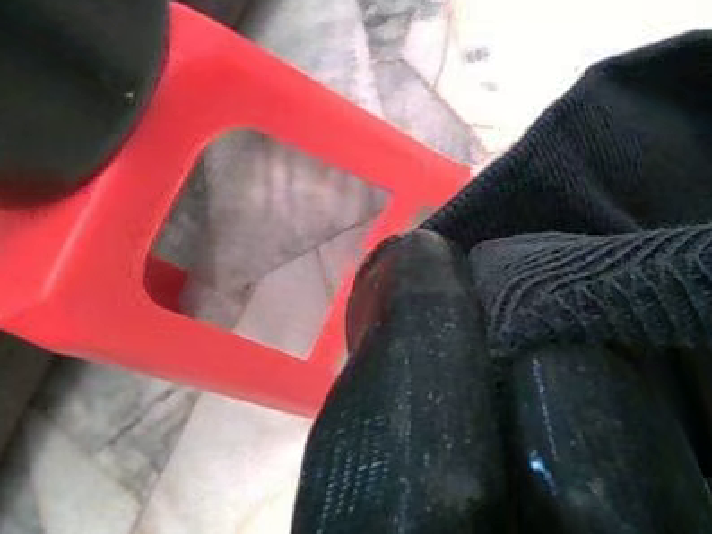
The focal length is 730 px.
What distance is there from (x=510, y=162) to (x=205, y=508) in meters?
0.873

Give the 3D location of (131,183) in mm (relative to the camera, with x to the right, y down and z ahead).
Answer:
(-155, -59, 513)

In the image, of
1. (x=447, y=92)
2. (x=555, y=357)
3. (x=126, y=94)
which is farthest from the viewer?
(x=447, y=92)

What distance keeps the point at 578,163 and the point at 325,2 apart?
0.936 metres

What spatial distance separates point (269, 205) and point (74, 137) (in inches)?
19.01

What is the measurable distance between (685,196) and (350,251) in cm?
75.0

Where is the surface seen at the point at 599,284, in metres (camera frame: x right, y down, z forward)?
(0.022, 0.002, 0.063)

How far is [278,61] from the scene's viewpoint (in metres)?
0.580

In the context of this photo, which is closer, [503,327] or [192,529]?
[503,327]

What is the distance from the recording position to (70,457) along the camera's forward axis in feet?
3.343

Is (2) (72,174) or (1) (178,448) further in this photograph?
(1) (178,448)

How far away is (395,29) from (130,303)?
0.538 meters

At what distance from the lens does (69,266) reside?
509 millimetres

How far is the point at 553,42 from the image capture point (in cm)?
80.8

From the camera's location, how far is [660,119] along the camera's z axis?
120mm

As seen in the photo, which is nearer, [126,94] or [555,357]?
[555,357]

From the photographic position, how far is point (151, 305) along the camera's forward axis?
0.570 m

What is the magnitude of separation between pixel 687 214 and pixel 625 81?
27 mm

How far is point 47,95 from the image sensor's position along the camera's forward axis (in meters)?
0.429

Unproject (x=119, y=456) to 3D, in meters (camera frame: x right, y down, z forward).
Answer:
(-0.305, 0.244, 0.980)

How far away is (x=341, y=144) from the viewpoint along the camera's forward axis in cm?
64.6

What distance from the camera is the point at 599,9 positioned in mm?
790

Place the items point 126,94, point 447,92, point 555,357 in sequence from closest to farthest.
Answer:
point 555,357 → point 126,94 → point 447,92
